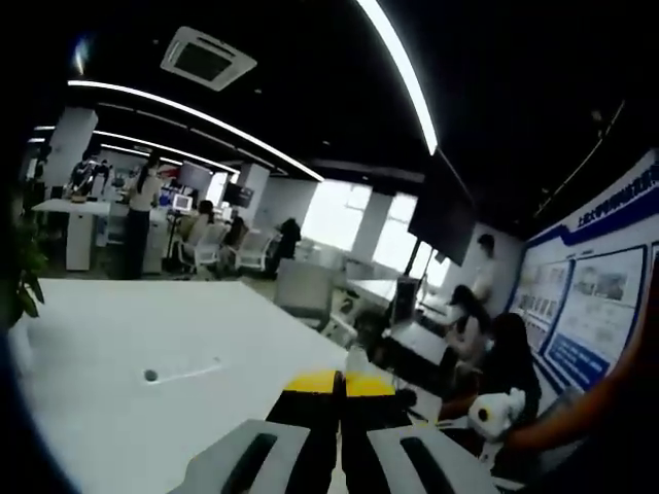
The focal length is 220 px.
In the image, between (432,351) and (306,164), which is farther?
(306,164)

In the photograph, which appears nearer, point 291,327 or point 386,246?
point 291,327

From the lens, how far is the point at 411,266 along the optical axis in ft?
3.23

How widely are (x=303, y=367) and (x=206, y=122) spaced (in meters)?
4.79

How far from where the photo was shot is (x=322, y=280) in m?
1.58

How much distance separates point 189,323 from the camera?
59.0 centimetres

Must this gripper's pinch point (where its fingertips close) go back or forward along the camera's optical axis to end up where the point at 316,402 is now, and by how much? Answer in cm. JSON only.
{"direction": "back", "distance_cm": 5.1}

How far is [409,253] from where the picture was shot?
170.15 inches

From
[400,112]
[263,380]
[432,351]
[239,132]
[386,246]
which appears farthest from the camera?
[386,246]

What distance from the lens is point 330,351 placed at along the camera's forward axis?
78.5 cm

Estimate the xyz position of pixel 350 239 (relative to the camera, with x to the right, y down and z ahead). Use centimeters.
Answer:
(22.9, -61.4, 486.0)

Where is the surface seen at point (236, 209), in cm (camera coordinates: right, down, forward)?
(-170.1, -93.8, 319.3)

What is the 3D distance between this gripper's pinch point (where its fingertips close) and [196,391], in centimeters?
46.6

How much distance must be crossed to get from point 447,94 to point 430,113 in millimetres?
340

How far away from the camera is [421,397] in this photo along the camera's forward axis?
0.62m

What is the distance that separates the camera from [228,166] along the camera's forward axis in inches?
207.42

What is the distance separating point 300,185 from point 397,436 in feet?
19.66

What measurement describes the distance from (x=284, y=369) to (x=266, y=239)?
2.40 meters

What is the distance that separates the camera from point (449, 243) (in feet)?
2.98

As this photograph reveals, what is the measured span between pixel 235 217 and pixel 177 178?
109.7 centimetres

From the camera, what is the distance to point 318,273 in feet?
5.16

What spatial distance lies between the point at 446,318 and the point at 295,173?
17.288 ft

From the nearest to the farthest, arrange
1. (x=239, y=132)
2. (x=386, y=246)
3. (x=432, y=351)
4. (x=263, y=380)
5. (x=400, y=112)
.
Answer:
(x=263, y=380) → (x=432, y=351) → (x=400, y=112) → (x=239, y=132) → (x=386, y=246)

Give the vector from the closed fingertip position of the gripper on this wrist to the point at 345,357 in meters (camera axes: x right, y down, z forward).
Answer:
(0.022, 0.294, 0.654)

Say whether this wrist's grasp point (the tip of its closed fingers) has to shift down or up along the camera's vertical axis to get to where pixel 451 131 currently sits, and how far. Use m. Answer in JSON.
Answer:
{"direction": "up", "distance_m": 1.606}

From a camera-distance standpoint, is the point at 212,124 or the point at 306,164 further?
the point at 306,164

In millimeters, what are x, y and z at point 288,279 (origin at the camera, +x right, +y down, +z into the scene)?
(-348, 86, 1447)
